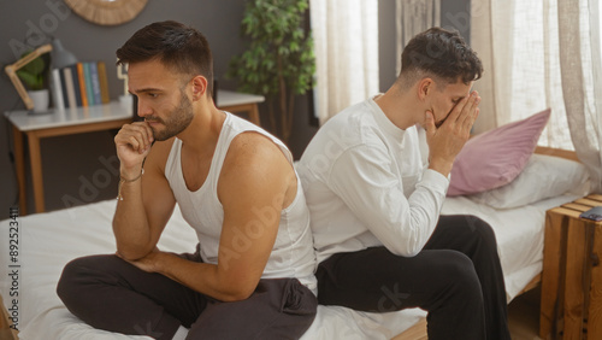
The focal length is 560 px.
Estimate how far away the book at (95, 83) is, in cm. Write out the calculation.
Edge pixels: (92, 61), (98, 104)
Physical size ~ 24.8 cm
Size in pixels = sqrt((98 - 92)**2 + (104 - 61)**2) = 43 px
Distance from the camera = focal length * physical size / size in pixels = 560 * 24.8 / 43 = 323.0 cm
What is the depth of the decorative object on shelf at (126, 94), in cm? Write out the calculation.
Edge pixels: (121, 63), (126, 104)
Physical size ~ 24.6 cm
Size in pixels = sqrt((126 - 121)**2 + (104 - 63)**2) = 41 px
Distance from the camera = focal length * physical size / size in pixels = 560 * 24.6 / 41 = 336.0 cm
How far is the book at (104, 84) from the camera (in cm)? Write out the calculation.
Edge pixels: (100, 61), (106, 103)
Physical size ~ 25.1 cm
Size in pixels = sqrt((106 - 100)**2 + (103 - 61)**2) = 42 px
Distance from the camera = focal length * physical size / size in pixels = 560 * 25.1 / 42 = 334.7 cm
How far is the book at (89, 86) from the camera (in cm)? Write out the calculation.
Edge pixels: (85, 62), (92, 105)
Physical size ~ 24.9 cm
Size in pixels = sqrt((92 - 85)**2 + (105 - 62)**2) = 44 px
Distance from the camera = focal length * physical size / size in pixels = 560 * 24.9 / 44 = 316.9 cm
